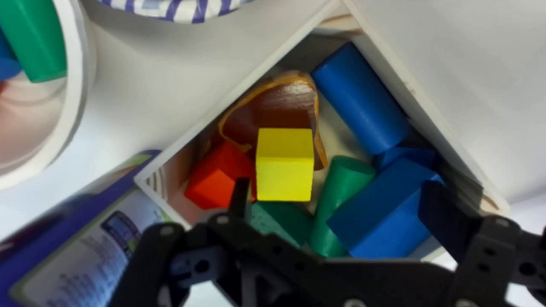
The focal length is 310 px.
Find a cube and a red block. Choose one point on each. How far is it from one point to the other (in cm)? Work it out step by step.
Cube: at (285, 164), depth ≈ 16.1 cm
Red block: at (220, 175), depth ≈ 17.0 cm
Difference across the image ≈ 3.6 cm
Depth difference = 17.0 − 16.1 = 0.9 cm
Straight-line distance = √(difference across the image² + depth difference²) = √(3.6² + 0.9²) = 3.7 cm
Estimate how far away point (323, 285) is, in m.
0.076
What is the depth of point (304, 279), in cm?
7.9
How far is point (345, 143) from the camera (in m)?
0.210
